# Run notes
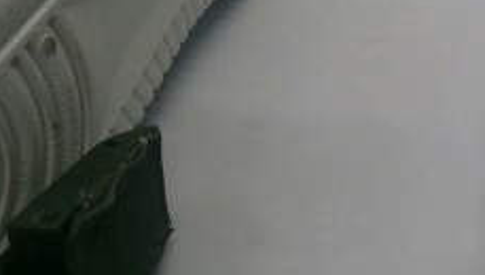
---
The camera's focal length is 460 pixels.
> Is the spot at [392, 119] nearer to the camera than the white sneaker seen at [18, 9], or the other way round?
The white sneaker seen at [18, 9].
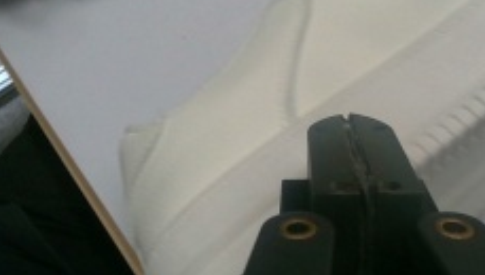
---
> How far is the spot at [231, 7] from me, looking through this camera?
297 mm.
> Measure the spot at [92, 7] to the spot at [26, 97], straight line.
77 mm.
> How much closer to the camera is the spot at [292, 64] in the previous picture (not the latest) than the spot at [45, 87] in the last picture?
151 mm.
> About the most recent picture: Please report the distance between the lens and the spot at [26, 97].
294 mm.
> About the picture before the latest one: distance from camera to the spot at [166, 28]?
120 mm.
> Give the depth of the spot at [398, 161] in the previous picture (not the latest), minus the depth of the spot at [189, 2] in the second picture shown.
-193 mm.
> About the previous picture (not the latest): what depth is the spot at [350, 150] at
118 mm.
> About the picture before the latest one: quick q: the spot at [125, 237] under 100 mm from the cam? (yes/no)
Yes.
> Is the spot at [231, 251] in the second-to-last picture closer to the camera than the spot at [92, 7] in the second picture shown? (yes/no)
Yes.
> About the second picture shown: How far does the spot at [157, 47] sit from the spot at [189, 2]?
41 mm.
